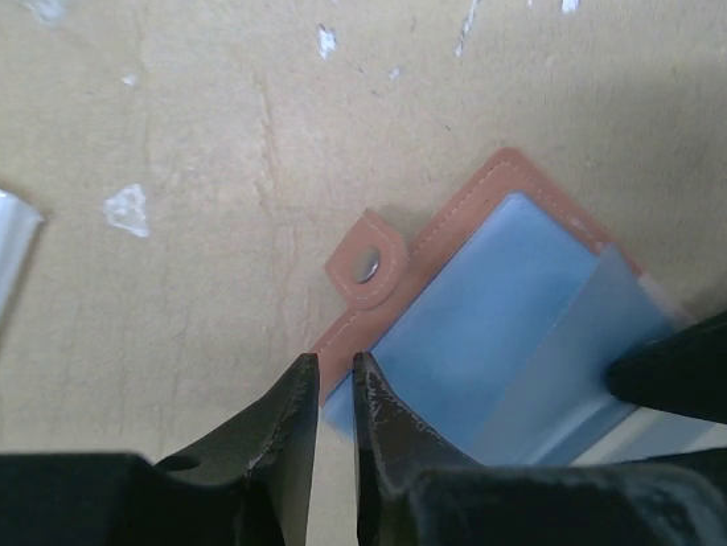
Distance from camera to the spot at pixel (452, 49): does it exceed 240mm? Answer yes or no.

no

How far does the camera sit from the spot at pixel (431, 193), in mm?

161mm

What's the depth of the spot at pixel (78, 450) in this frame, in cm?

19.3cm

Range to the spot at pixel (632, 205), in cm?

15.6cm

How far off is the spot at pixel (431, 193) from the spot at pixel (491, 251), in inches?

1.0in

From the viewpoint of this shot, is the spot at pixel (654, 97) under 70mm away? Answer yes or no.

no

